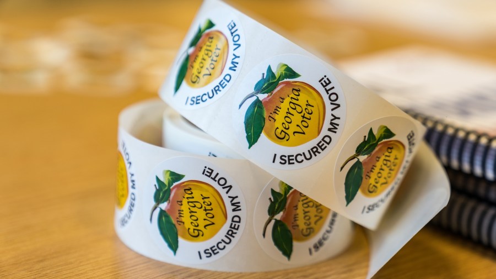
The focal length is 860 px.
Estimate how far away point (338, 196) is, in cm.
37.7
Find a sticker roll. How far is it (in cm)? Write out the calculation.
Pixel: (212, 203)
Edge pixels: (118, 163), (336, 254)
Size in the image = √((336 - 118)² + (254 - 163)²) = 236 px
Real size ≈ 10.4 cm
Distance from the camera = focal length · real size / size in the image = 860 · 10.4 / 236 = 37.9 cm
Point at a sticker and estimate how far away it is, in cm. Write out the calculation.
Pixel: (289, 111)
Edge pixels: (263, 163), (314, 61)
Size in the image = √((314 - 263)² + (163 - 61)²) = 114 px
Real size ≈ 4.9 cm
Distance from the camera = focal length · real size / size in the image = 860 · 4.9 / 114 = 37.0 cm
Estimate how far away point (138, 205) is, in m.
0.387
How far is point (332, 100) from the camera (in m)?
0.363
